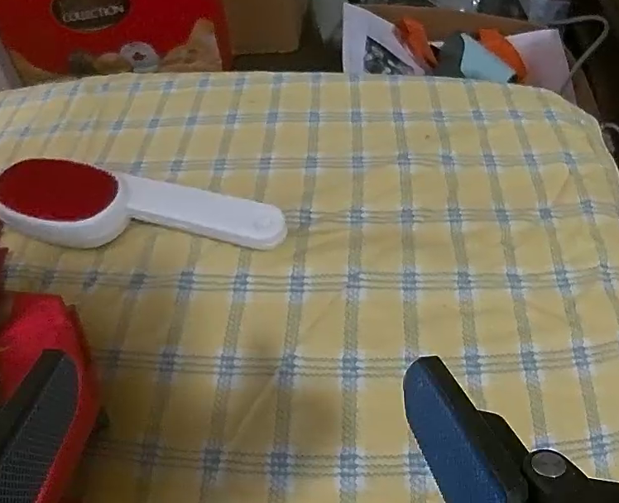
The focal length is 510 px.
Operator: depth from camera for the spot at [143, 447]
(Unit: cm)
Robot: 21.2
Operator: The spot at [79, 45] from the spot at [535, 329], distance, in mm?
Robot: 666
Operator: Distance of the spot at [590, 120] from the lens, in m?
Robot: 0.363
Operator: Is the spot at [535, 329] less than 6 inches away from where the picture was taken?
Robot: No.
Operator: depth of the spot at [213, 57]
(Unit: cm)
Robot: 65.1
